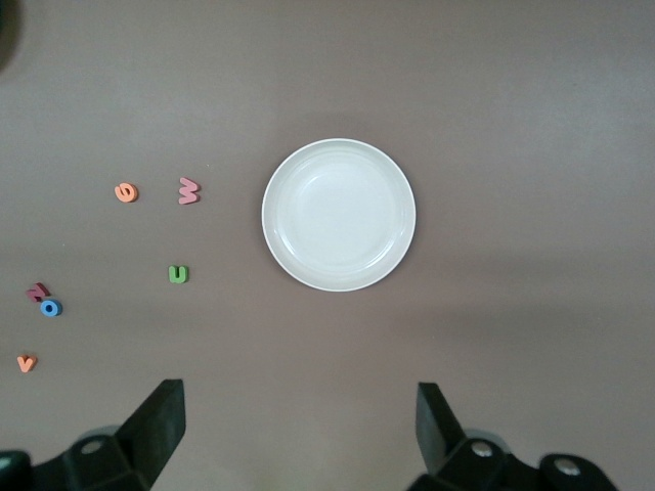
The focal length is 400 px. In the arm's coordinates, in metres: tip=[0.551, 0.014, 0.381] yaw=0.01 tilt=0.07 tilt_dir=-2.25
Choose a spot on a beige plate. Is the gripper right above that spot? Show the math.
Beige plate: at (338, 216)
Spot straight below the gripper: (331, 244)
Gap right in the picture ≈ 0.008 m
Gap up in the picture ≈ 0.037 m
Picture right, in the arm's axes = (cos(yaw), sin(yaw)) = (cos(0.01), sin(0.01)) = (1.000, 0.010)
Picture up, in the arm's axes = (-sin(yaw), cos(yaw)) = (-0.010, 1.000)
Move = gap right * picture right + gap up * picture up = 0.008 * (1.000, 0.010) + 0.037 * (-0.010, 1.000) = (0.008, 0.037) m
Target = tip + move = (0.551, 0.014) + (0.008, 0.037) = (0.559, 0.051) m
Distance to move = sqrt(0.008^2 + 0.037^2) = 0.038 m
Lined up (within 0.02 m)? 0.038 >= 0.02, so no
